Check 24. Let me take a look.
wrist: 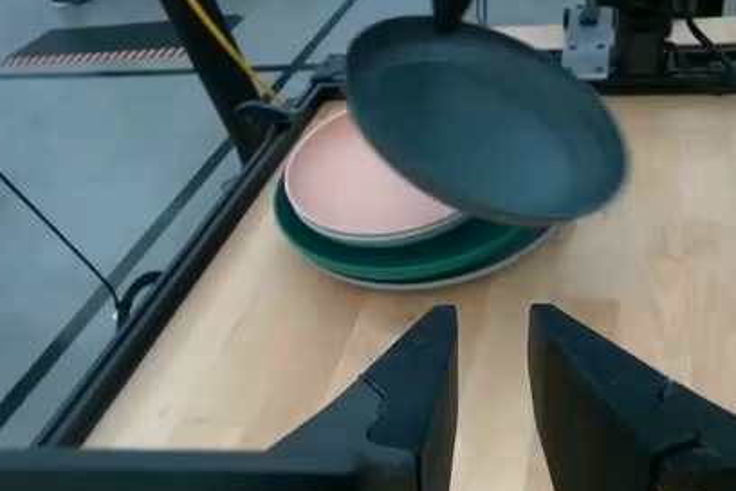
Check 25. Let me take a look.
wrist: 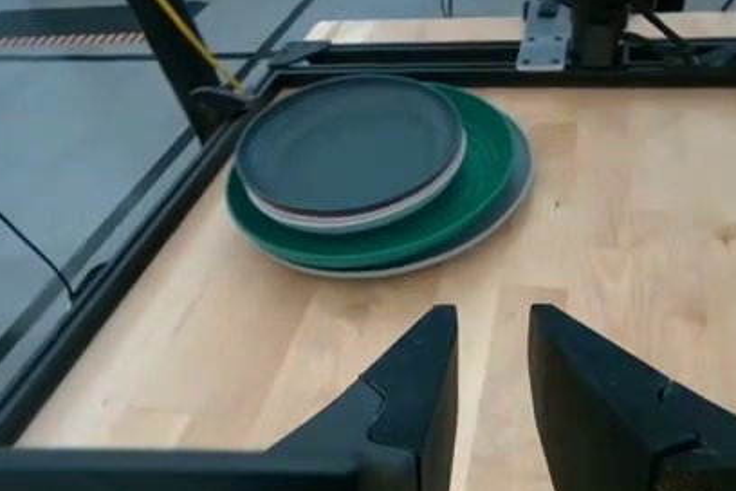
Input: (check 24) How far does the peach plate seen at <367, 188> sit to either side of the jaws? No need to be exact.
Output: 7 centimetres left.
